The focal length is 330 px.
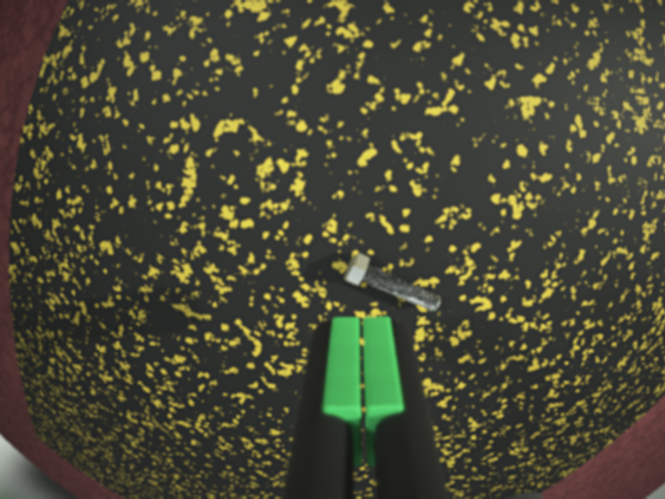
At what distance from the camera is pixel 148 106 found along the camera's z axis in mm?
129

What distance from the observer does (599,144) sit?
4.57 inches

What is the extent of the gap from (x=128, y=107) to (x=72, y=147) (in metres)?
0.05

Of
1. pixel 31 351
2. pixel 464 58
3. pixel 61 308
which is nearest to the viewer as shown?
pixel 464 58

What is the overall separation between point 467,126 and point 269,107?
8.1 cm

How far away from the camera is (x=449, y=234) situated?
0.464 ft

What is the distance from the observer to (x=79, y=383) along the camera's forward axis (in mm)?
217

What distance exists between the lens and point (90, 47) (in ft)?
0.39

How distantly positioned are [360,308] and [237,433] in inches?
5.63

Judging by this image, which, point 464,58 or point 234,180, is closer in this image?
point 464,58

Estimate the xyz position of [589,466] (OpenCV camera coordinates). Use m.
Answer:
(1.478, 1.309, 1.258)

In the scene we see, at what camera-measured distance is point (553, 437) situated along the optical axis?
199 mm

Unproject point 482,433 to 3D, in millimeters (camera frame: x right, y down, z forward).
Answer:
(103, 131, 195)

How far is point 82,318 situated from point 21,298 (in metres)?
0.08

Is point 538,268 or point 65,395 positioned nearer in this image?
point 538,268

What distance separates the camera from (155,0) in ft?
0.36

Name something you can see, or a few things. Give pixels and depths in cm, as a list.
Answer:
- bolt [389,283]: 14.3 cm

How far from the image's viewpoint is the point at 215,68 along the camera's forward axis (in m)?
0.12
